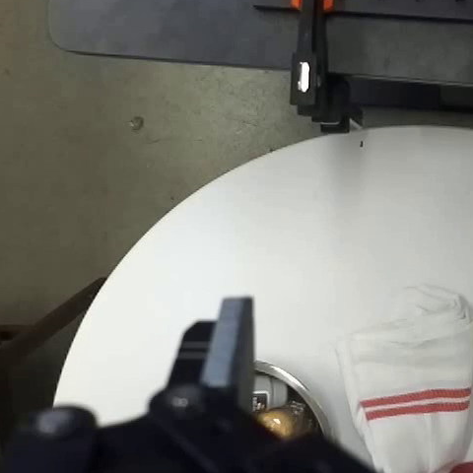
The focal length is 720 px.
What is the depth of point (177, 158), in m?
1.643
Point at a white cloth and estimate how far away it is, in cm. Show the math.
Location: (406, 361)
Edge pixels: (396, 299), (437, 469)
Size in the image = sqrt((437 - 396)^2 + (469 - 299)^2) = 175 px
Real size ≈ 16.3 cm
Distance from the camera = focal length * real size / size in the image = 720 * 16.3 / 175 = 67.1 cm
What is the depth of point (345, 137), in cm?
70.2
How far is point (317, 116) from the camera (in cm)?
46.1
